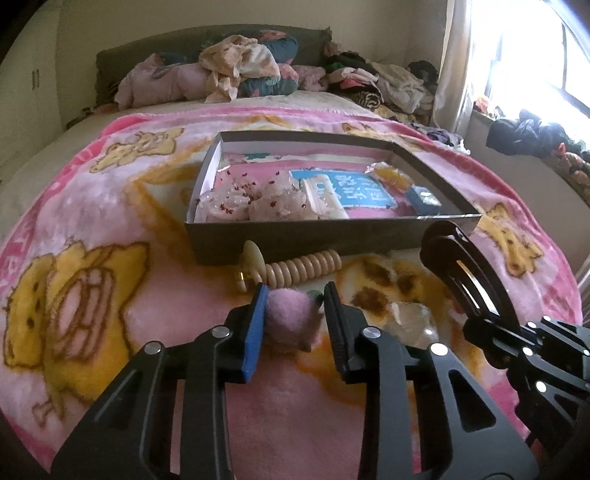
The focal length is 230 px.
closest to cam between pixel (334, 260) and the fuzzy pink pom-pom at pixel (291, 318)?
Answer:
The fuzzy pink pom-pom at pixel (291, 318)
closest to cam between pixel (426, 366) and the clip at pixel (461, 266)?
Answer:
Pixel (426, 366)
closest to cam between pixel (444, 232) and pixel (123, 216)?
Answer:
Pixel (444, 232)
closest to cam between pixel (143, 171) and pixel (101, 228)?
Answer:
Pixel (101, 228)
Checking: how far is pixel (308, 425) from my camera right now? Roughly is fine.
Answer:
About 0.09 m
